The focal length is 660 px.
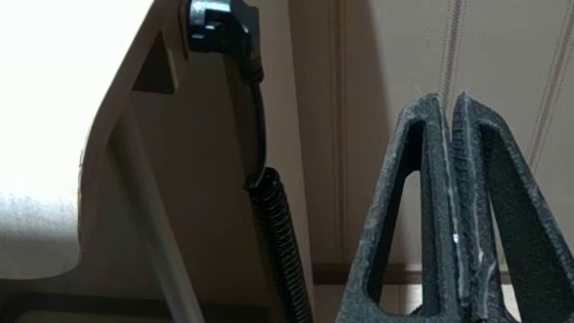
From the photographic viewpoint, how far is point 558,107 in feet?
2.62

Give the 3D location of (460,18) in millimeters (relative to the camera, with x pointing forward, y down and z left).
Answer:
(712, -159, -192)

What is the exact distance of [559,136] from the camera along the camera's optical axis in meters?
0.84

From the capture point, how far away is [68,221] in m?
0.29

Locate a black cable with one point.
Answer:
[275,230]

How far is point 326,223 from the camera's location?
1.05 meters

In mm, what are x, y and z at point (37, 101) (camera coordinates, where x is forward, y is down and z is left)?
(308, -27, 107)

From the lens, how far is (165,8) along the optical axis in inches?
14.37

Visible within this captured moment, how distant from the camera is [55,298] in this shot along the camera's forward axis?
1.17 meters

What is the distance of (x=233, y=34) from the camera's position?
40.4 cm

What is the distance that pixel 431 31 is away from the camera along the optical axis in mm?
730
